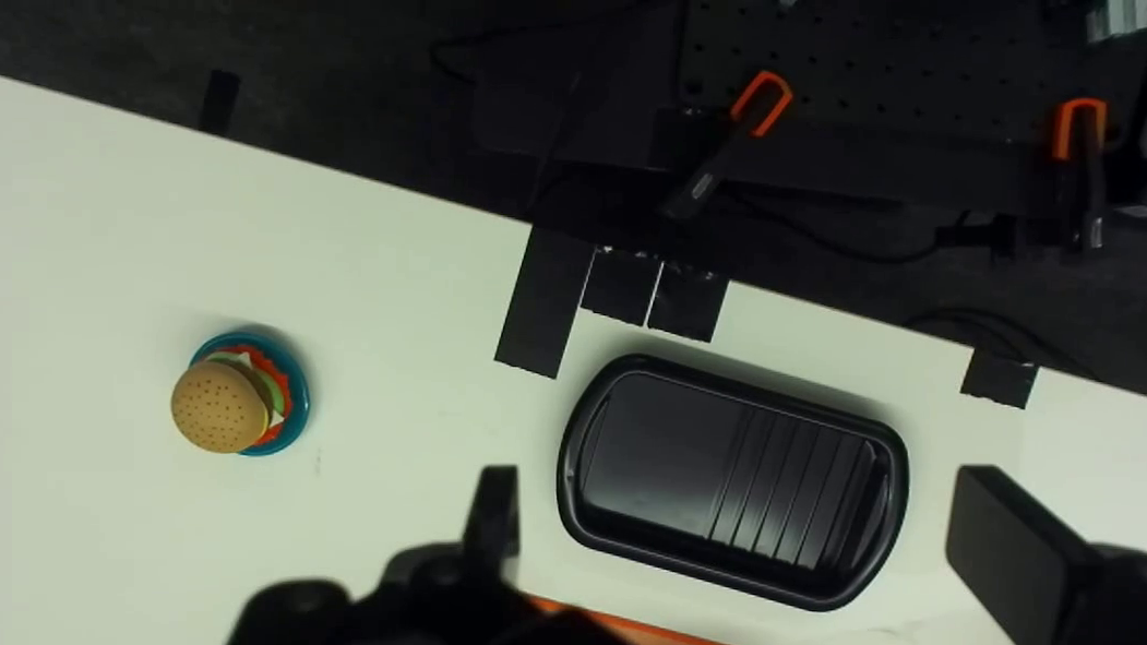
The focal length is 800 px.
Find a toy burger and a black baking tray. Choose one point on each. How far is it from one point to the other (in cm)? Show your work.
Toy burger: at (222, 406), depth: about 57.2 cm
Black baking tray: at (725, 481), depth: about 61.7 cm
Gap in the image plane: about 37.3 cm
Depth gap = 61.7 - 57.2 = 4.5 cm
Distance = sqrt(gap in the image plane^2 + depth gap^2) = sqrt(37.3^2 + 4.5^2) = 37.6 cm
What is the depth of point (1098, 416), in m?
0.603
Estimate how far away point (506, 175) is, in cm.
139.8
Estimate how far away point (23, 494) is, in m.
0.661
